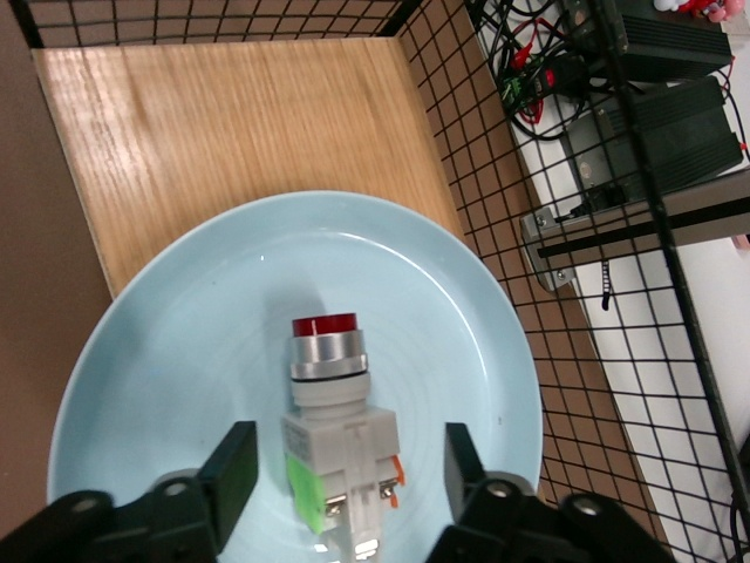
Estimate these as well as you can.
**Question:** By how much, and which way, is the red-capped push button off to the side of the gripper? I need it in m.
**Answer:** left 0.006

**Question:** right of the claw: the plate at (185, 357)? Answer yes or no.
**Answer:** no

**Question:** vertical offset of the plate from the tool axis in the tool frame? I need it in m.
**Answer:** up 0.039

**Question:** Seen from my wrist camera, is the red-capped push button above or below my line, and how far? I need it in m.
**Answer:** up 0.051

